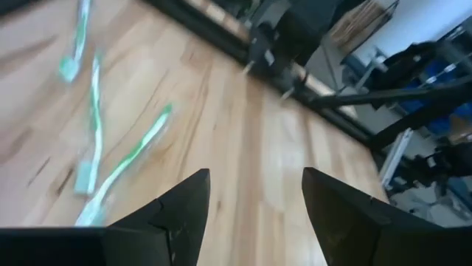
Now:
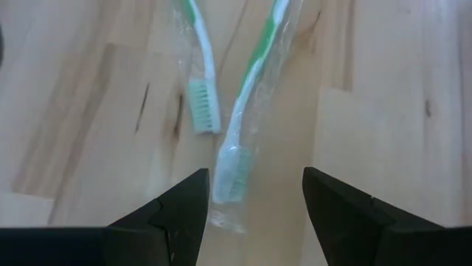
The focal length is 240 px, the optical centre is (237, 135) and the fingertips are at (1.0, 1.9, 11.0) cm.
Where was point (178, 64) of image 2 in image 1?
[77, 150]
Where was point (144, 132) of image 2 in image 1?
[34, 187]
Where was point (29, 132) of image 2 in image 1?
out of view
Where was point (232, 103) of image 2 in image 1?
[104, 180]
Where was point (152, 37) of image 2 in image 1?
[64, 131]
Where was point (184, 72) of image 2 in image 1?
[78, 156]
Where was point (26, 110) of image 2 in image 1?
out of view
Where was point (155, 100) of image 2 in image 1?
[51, 168]
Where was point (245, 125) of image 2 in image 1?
[108, 195]
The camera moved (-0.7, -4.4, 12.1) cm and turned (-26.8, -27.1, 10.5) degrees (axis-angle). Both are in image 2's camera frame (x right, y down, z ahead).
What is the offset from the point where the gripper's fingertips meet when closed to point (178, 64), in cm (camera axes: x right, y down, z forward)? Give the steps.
Same point in image 1: (77, 150)
Lens distortion: small, but the point shifts too little to triangulate reliably
Estimated depth ≈ 14.3 cm
Right of the camera = (x - centre x) · depth / focal length = (178 - 237) · 14.3 / 240 = -3.5 cm
Down from the camera = (y - centre y) · depth / focal length = (64 - 135) · 14.3 / 240 = -4.2 cm
From the fingertips = (right, down, depth) - fingertips = (-3.5, -4.2, 14.3) - (1.0, 1.9, 11.0) = (-4.5, -6.1, 3.3) cm
Between the fingers? no
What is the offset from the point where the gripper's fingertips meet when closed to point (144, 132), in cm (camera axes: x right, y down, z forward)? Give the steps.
Same point in image 1: (34, 187)
Lens distortion: small
Without the rotation = (34, 187) rotated by (26.8, 27.1, -10.5) degrees = (183, 92)
Disparity in y = 92 - 132 = -40 px
Pixels from centre = 92 - 135 = -43 px
Depth = (focal length · move down - pixels from centre · move ahead) / disparity = (240 · (-4.4) - (-43) · 12.1) / (-40) = (-1056 - (-520.3)) / (-40) = -535.7 / (-40) = 13.4 cm
Right of the camera = (x - centre x) · depth / focal length = (144 - 237) · 13.4 / 240 = -5.2 cm
Down from the camera = (y - centre y) · depth / focal length = (132 - 135) · 13.4 / 240 = -0.2 cm
From the fingertips = (right, down, depth) - fingertips = (-5.2, -0.2, 13.4) - (1.0, 1.9, 11.0) = (-6.2, -2.1, 2.4) cm
Between the fingers? no
